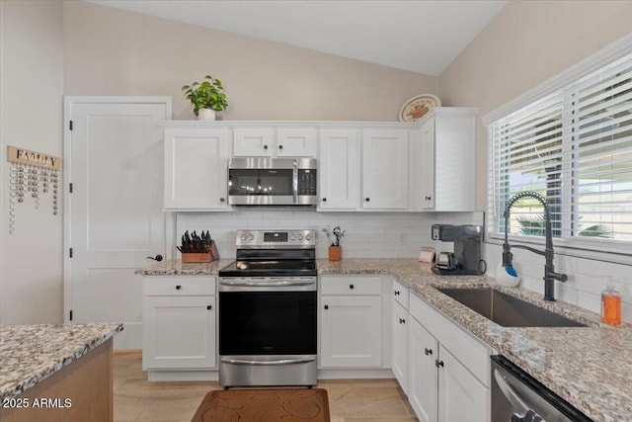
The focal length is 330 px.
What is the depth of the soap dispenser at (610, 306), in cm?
127.1
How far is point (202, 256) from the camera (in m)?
2.904
